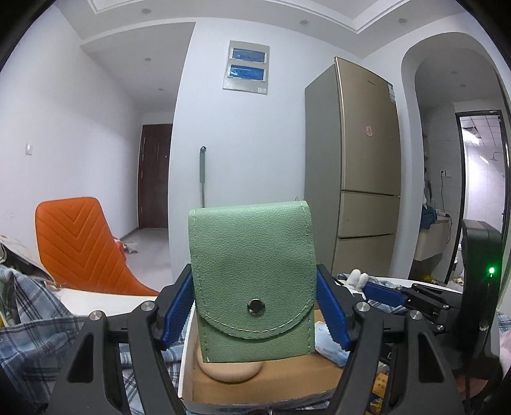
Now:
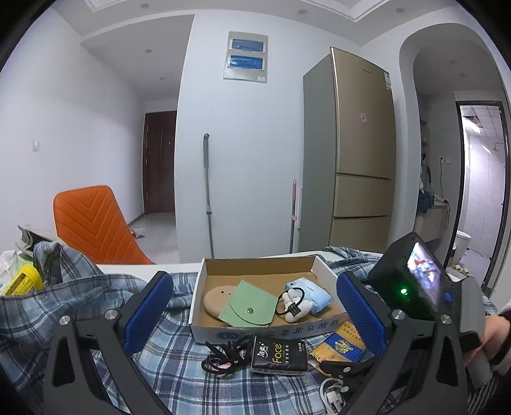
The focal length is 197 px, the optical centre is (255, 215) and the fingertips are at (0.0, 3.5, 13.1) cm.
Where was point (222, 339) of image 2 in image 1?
[225, 413]
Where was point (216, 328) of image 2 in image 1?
[217, 405]
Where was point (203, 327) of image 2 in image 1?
[199, 402]
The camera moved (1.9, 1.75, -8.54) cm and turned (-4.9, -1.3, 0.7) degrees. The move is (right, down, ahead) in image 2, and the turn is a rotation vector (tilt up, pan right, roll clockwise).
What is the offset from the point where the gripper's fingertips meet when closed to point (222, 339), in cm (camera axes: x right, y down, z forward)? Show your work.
Match in image 1: (225, 413)
Lens distortion: too large to triangulate
Depth by eye ≈ 21.3 cm
Right of the camera ≈ -4.3 cm
Down from the camera ≈ 15.9 cm
From the fingertips = (right, down, depth) - fingertips = (-4.3, 15.9, 21.3) - (0.0, 3.5, 13.1) = (-4.3, 12.4, 8.2) cm
Between the fingers? no
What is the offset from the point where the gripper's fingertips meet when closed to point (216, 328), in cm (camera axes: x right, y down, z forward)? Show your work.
Match in image 1: (217, 405)
Lens distortion: too large to triangulate
Depth by eye ≈ 20.6 cm
Right of the camera ≈ -4.7 cm
Down from the camera ≈ 13.7 cm
From the fingertips = (right, down, depth) - fingertips = (-4.7, 13.7, 20.6) - (0.0, 3.5, 13.1) = (-4.7, 10.2, 7.5) cm
Between the fingers? no
